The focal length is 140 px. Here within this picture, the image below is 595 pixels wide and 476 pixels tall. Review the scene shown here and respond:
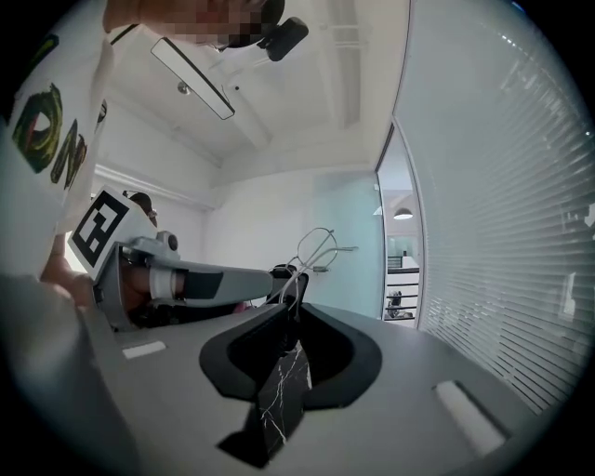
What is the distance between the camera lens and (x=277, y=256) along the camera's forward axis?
2.005 metres

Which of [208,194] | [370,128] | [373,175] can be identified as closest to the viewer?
[370,128]

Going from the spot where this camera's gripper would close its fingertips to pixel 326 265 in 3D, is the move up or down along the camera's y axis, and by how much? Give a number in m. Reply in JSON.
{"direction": "down", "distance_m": 0.328}

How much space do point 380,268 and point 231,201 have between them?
2617 mm

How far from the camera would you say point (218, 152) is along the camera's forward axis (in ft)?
8.565

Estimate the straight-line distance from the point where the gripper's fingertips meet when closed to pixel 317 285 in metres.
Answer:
1.813

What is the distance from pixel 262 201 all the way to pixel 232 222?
0.662 metres

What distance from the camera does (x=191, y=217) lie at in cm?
231.9

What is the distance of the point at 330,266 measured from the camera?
1782mm

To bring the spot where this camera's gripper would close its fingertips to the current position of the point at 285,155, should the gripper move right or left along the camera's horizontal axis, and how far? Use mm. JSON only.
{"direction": "left", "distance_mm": 192}

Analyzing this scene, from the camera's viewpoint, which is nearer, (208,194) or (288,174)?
(288,174)

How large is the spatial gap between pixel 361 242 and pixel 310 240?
677 millimetres

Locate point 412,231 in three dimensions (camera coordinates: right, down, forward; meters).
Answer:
(1.883, -0.087, 1.923)

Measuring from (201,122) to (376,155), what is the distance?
2.974 meters

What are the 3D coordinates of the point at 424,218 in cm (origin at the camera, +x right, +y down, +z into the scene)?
(79.3, -10.8, 69.7)

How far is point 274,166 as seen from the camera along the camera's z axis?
228.5 centimetres

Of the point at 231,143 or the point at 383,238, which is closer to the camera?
the point at 383,238

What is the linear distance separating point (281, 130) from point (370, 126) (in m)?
1.683

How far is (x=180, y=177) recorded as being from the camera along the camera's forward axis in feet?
6.614

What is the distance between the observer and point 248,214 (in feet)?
7.389

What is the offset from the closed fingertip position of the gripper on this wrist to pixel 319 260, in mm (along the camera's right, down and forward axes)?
(299, 271, 1717)

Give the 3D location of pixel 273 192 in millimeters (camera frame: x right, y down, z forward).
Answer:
(-375, -697, 2179)

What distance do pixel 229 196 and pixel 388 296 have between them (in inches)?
119.15

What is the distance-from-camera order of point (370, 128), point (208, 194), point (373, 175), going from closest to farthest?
point (370, 128), point (373, 175), point (208, 194)

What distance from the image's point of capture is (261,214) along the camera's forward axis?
7.140ft

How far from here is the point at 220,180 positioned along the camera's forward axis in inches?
102.72

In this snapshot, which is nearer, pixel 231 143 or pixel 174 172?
pixel 174 172
